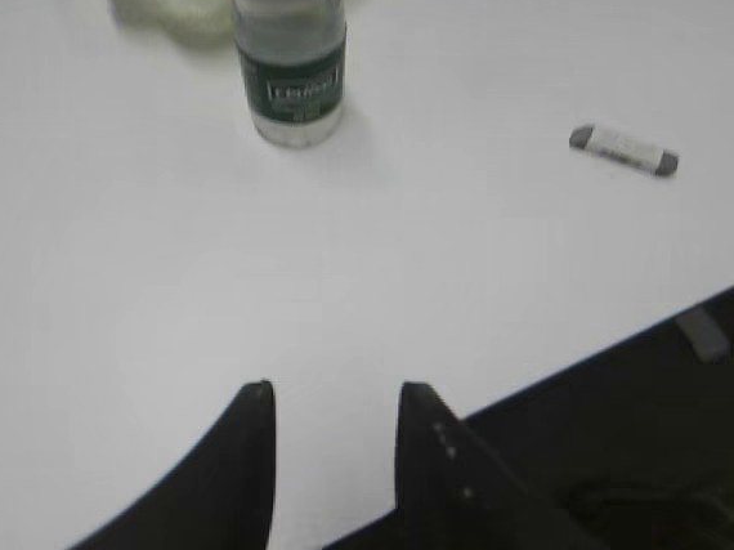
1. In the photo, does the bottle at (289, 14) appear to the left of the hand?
yes
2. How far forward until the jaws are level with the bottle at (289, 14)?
240 millimetres
